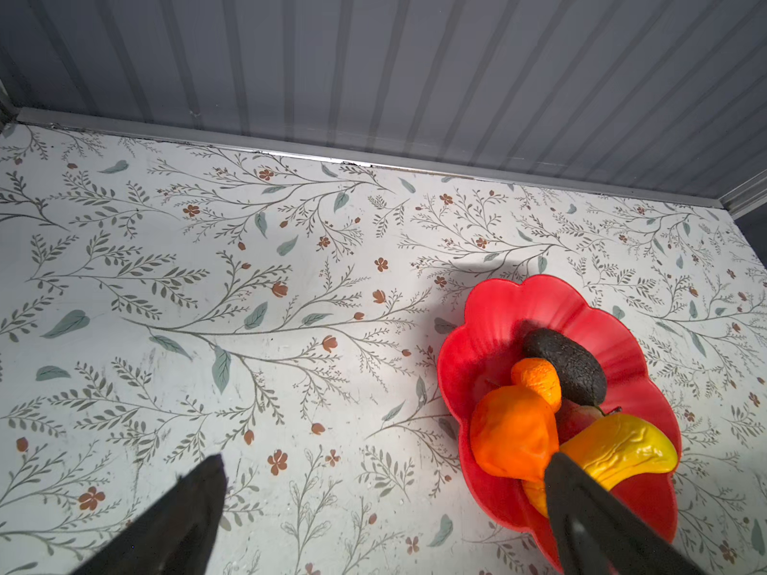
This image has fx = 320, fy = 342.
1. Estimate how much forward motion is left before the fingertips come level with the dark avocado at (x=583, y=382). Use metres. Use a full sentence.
Along the tool axis, the dark avocado at (x=583, y=382) sits beyond the tool tip by 0.186 metres.
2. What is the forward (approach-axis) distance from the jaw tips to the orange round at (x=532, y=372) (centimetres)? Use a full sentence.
In the gripper's forward direction, the gap from the tips to the orange round at (x=532, y=372) measures 18.3 centimetres.
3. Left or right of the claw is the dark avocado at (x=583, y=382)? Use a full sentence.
Measured against the claw, the dark avocado at (x=583, y=382) lies right.
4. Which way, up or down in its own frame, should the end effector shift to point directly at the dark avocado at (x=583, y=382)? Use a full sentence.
To aim directly at the dark avocado at (x=583, y=382), the end effector must shift, in its own frame, down.
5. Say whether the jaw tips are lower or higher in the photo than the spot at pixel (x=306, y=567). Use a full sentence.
In the photo, the jaw tips appear higher than the spot at pixel (x=306, y=567).
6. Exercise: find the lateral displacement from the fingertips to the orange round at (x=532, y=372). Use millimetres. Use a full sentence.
To line the gripper up with the orange round at (x=532, y=372), it needs to move 147 millimetres to the right.
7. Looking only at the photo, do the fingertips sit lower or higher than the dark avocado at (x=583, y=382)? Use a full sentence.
The fingertips are lower in the photo.
